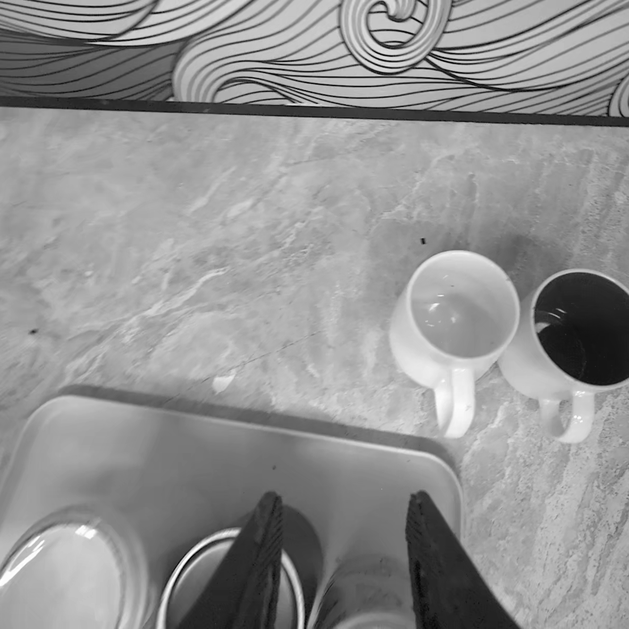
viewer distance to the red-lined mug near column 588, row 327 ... 11.7 inches
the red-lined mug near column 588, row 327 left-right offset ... right by 8.2 inches
